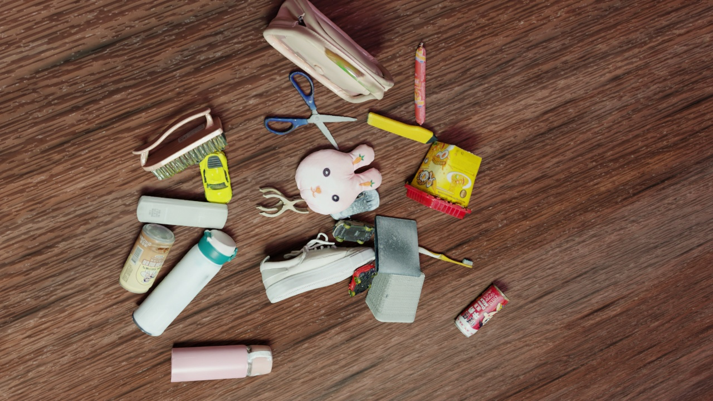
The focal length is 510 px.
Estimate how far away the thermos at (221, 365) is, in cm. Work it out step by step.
Edge pixels: (170, 365), (272, 360)
Physical size across the view ~ 20.7 cm
Apparent size = sqrt((272 - 170)**2 + (365 - 360)**2) = 102 px
Depth = focal length * physical size / apparent size = 510 * 20.7 / 102 = 103.5 cm
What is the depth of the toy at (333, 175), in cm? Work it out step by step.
Edge pixels: (301, 197), (380, 172)
Physical size across the view ~ 15.4 cm
Apparent size = sqrt((380 - 301)**2 + (197 - 172)**2) = 83 px
Depth = focal length * physical size / apparent size = 510 * 15.4 / 83 = 94.6 cm
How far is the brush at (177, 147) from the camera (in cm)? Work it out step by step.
Edge pixels: (141, 165), (221, 122)
Physical size across the view ~ 14.9 cm
Apparent size = sqrt((221 - 141)**2 + (165 - 122)**2) = 91 px
Depth = focal length * physical size / apparent size = 510 * 14.9 / 91 = 83.5 cm
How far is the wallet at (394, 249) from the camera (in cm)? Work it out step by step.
Edge pixels: (397, 218), (397, 274)
Physical size across the view ~ 11.5 cm
Apparent size = 274 - 218 = 56 px
Depth = focal length * physical size / apparent size = 510 * 11.5 / 56 = 104.7 cm
